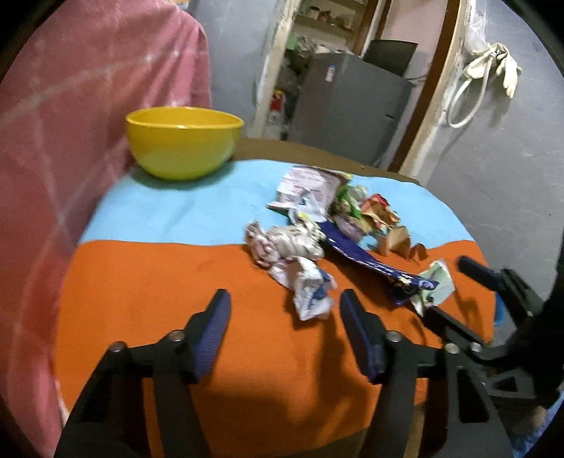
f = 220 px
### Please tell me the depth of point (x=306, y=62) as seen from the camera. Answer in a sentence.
That's 1148 millimeters.

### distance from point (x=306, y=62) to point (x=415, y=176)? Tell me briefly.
About 1082 millimeters.

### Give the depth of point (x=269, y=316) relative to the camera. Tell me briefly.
131 millimeters.

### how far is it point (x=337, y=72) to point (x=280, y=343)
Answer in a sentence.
They're about 1167 millimeters apart.

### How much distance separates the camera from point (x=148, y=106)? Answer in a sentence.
Point (x=148, y=106) sits about 205 millimeters away.

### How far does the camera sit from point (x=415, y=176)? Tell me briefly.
Approximately 881 millimeters.

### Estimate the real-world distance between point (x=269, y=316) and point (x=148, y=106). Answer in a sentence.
That's roughly 289 millimeters.

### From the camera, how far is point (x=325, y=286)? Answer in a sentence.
It's 134 millimeters away.

